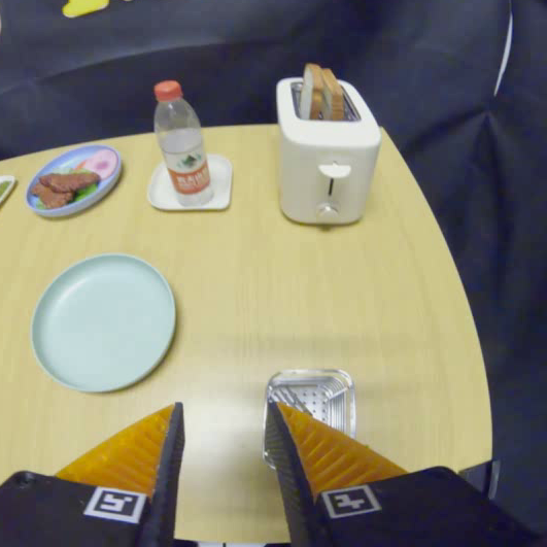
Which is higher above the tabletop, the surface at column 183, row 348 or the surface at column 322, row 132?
The surface at column 322, row 132
